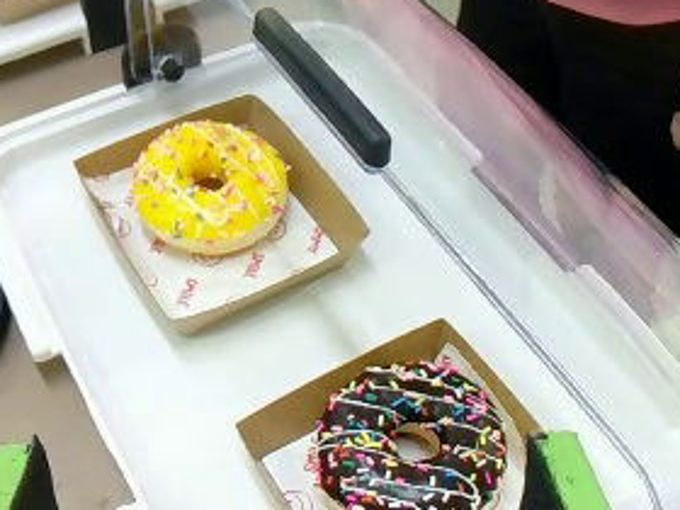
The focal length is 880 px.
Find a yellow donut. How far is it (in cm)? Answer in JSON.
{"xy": [210, 183], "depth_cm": 53.3}
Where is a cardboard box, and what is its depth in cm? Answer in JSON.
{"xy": [312, 185], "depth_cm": 54.0}
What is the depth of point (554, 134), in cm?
39.7
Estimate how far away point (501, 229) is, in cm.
37.3
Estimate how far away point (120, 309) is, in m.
0.490
